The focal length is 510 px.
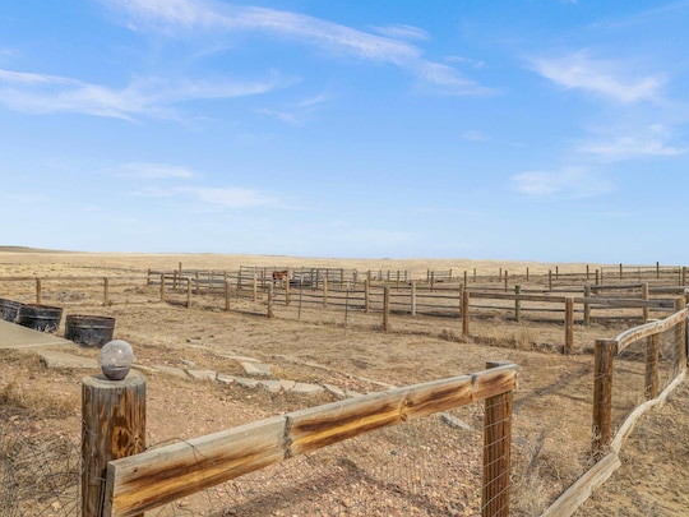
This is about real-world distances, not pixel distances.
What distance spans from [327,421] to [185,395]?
4.46 m

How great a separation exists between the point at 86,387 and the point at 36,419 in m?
3.62

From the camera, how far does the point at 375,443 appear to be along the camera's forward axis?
5.25m

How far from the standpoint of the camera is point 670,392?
775cm

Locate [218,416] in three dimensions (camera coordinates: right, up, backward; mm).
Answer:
(-1362, -1713, -5477)

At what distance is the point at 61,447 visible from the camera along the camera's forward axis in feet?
12.6

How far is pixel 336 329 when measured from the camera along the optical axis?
15592 mm

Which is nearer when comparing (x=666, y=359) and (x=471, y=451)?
(x=471, y=451)

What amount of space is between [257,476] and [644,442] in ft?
14.4

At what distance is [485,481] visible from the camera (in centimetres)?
332

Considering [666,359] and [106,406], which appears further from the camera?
[666,359]

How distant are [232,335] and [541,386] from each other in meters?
8.72

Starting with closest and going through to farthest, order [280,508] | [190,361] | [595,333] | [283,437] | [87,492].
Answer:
[87,492] → [283,437] → [280,508] → [190,361] → [595,333]

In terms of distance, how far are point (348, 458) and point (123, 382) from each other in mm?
3512

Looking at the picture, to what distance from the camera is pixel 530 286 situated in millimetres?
38517

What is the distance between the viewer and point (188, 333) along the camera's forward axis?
14.3 metres

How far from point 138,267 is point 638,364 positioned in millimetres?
76389

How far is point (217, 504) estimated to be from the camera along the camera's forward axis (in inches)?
143

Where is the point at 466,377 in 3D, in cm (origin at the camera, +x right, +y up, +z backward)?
(69, -68, -294)

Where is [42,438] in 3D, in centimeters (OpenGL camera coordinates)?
(-242, -144, -401)

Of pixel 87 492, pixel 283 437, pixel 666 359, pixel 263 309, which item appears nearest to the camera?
pixel 87 492

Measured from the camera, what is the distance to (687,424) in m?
6.43

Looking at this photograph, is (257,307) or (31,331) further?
(257,307)
